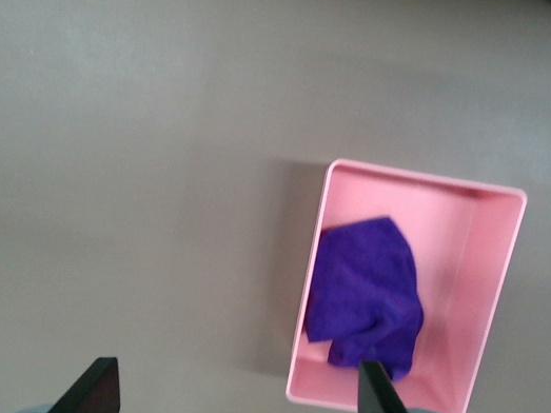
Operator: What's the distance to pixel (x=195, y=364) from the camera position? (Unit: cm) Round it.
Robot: 63 centimeters
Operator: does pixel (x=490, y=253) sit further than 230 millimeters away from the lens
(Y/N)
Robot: Y
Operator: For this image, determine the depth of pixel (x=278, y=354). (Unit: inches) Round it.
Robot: 25 inches
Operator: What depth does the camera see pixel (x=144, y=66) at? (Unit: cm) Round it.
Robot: 56 centimeters
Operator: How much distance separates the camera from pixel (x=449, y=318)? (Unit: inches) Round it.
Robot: 24 inches
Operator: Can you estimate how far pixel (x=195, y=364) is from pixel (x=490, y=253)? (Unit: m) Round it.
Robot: 0.46 meters
